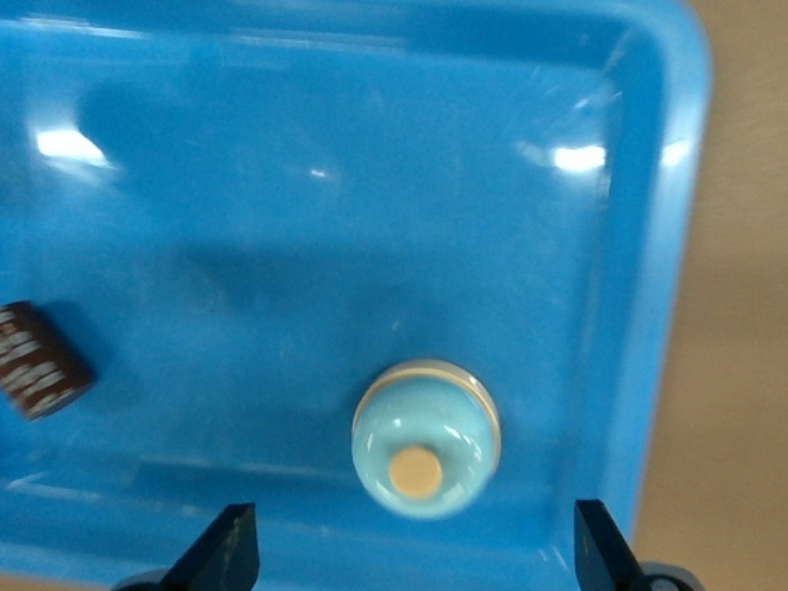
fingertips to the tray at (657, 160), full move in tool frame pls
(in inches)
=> 3 in right, 4 in up, 1 in forward
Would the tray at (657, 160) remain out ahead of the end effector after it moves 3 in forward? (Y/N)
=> N
